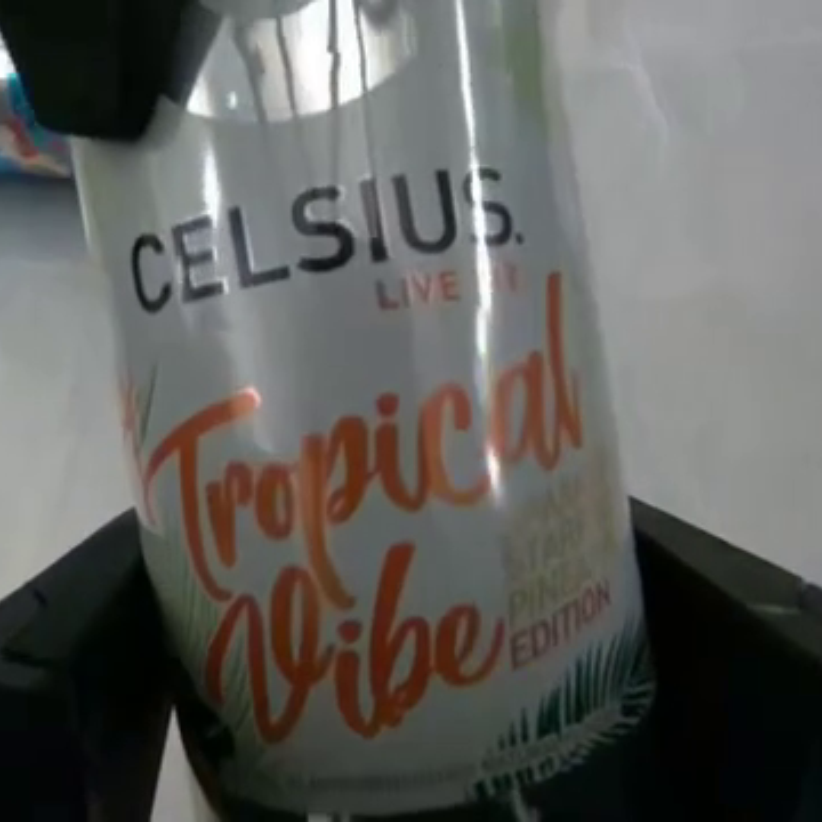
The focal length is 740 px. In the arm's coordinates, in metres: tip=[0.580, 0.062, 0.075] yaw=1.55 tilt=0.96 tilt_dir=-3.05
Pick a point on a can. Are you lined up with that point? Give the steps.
Can: pixel (334, 215)
Spot straight below the gripper: (393, 533)
Offset right in the image: about 0.000 m
Offset up in the image: about 0.002 m
Image right, in the arm's axes = (cos(yaw), sin(yaw)) = (cos(1.55), sin(1.55)) = (0.021, 1.000)
Image up, in the arm's axes = (-sin(yaw), cos(yaw)) = (-1.000, 0.021)
Move = offset right * image right + offset up * image up = 0.000 * (0.021, 1.000) + 0.002 * (-1.000, 0.021) = (-0.002, 0.000) m
Goal = tip + move = (0.580, 0.062) + (-0.002, 0.000) = (0.578, 0.062) m
Distance to move = sqrt((-0.002)^2 + 0.000^2) = 0.002 m
Lined up (within 0.02 m)? 0.002 < 0.02, so yes
